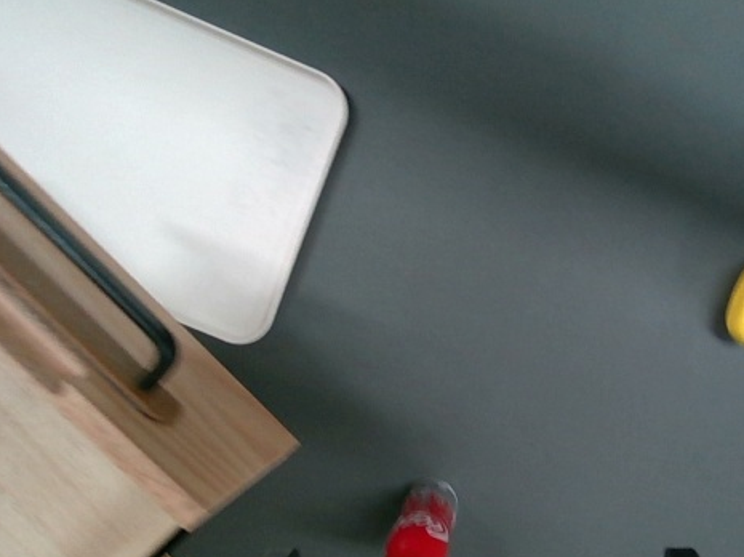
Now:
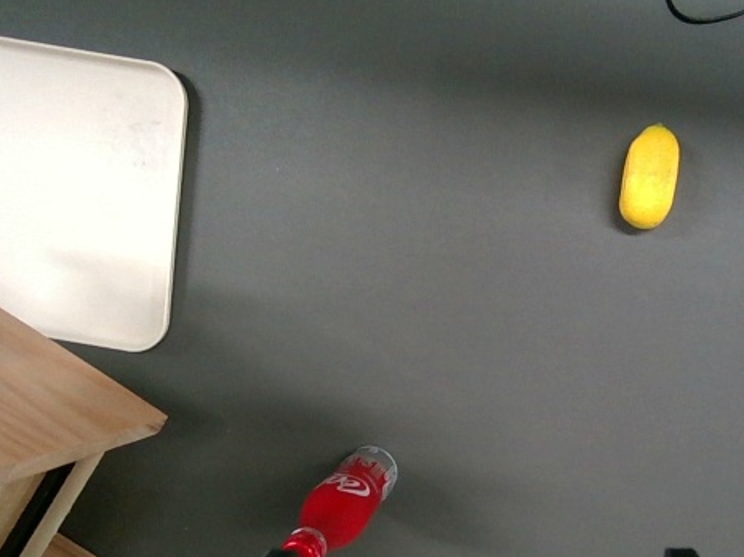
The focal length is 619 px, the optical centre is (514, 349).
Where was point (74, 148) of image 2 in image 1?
[219, 132]
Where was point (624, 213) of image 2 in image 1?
[731, 326]
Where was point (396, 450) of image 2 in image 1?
[460, 488]
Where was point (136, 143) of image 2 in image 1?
[283, 143]
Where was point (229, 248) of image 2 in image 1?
[349, 266]
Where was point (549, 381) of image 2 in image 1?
[619, 458]
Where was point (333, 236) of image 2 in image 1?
[453, 278]
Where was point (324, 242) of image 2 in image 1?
[442, 282]
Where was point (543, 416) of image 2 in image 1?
[605, 488]
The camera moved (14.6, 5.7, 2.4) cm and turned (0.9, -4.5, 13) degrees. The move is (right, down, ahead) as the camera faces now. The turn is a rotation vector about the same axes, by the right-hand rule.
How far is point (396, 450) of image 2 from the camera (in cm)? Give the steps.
Same point in image 1: (460, 488)
Lens distortion: small
Without the rotation = (460, 488) rotated by (-0.9, 4.5, -13) degrees = (542, 501)
Disparity in x = 542 - 396 = 146 px
Pixels from centre = 542 - 514 = 28 px
Depth = (focal length × move right - pixels from centre × move ahead) / disparity = (619 × 14.6 - 28 × 2.4) / 146 = (9037.4 - 67.2) / 146 = 8970.2 / 146 = 61.4 cm
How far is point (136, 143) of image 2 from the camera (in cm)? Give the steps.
Same point in image 1: (283, 143)
Lens distortion: small
Without the rotation = (283, 143) rotated by (-0.9, 4.5, -13) degrees = (300, 209)
Disparity in x = 300 - 136 = 164 px
Pixels from centre = 300 - 514 = -214 px
Depth = (focal length × move right - pixels from centre × move ahead) / disparity = (619 × 14.6 - (-214) × 2.4) / 164 = (9037.4 - (-513.6)) / 164 = 9551 / 164 = 58.2 cm
